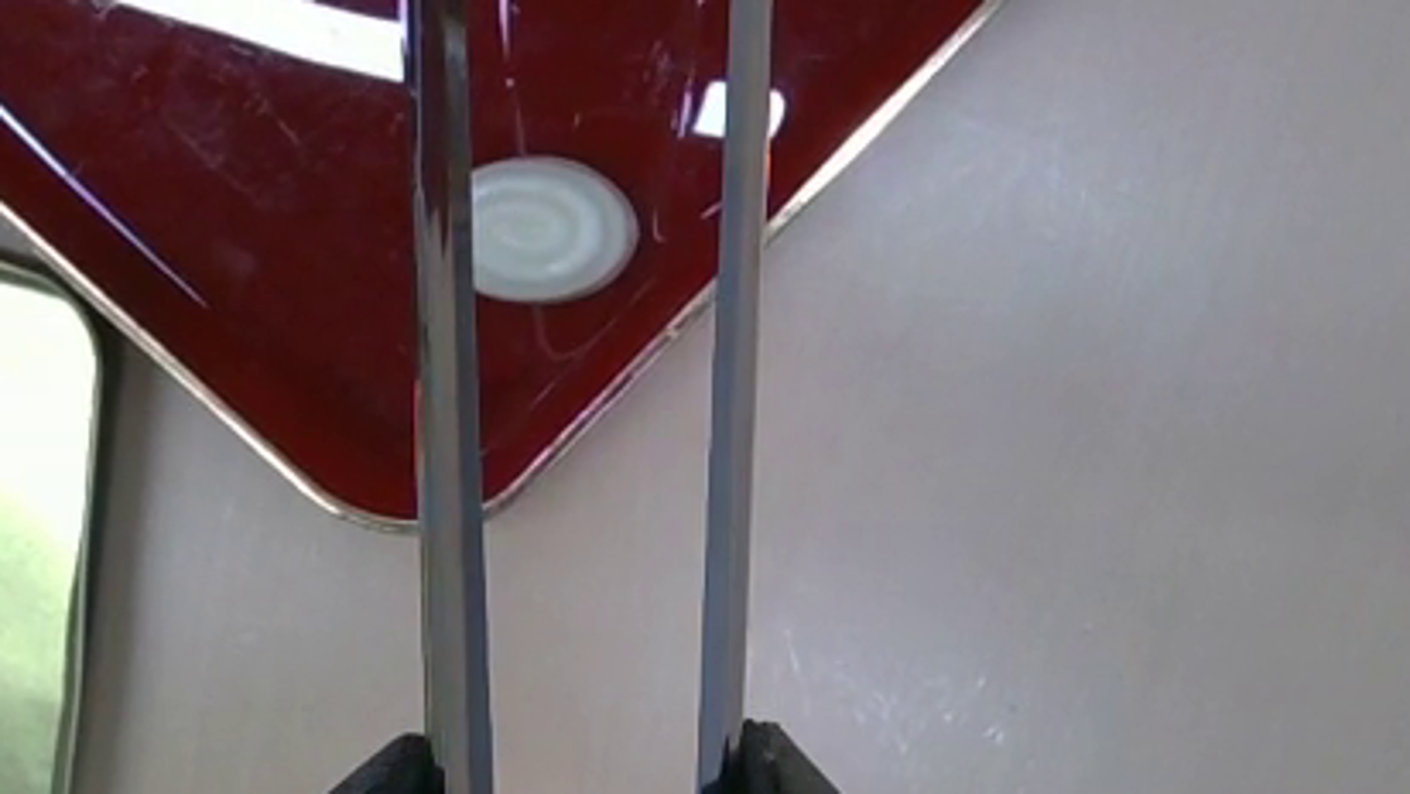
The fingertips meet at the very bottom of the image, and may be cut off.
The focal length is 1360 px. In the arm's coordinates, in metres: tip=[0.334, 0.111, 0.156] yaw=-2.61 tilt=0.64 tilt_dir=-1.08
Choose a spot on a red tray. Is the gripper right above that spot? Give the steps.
Red tray: pixel (220, 131)
Where the gripper would land: (592, 530)
Error right in the picture ≈ -0.067 m
Error up in the picture ≈ 0.078 m
Picture right, in the arm's axes = (cos(yaw), sin(yaw)) = (cos(-2.61), sin(-2.61)) = (-0.862, -0.507)
Picture up, in the arm's axes = (-sin(yaw), cos(yaw)) = (0.507, -0.862)
Move = error right · picture right + error up · picture up = -0.067 · (-0.862, -0.507) + 0.078 · (0.507, -0.862) = (0.097, -0.033) m
Goal = tip + move = (0.334, 0.111) + (0.097, -0.033) = (0.431, 0.078) m
Distance to move = √(0.097² + (-0.033)²) = 0.102 m
Lined up (within 0.02 m)? 0.102 ≥ 0.02, so no
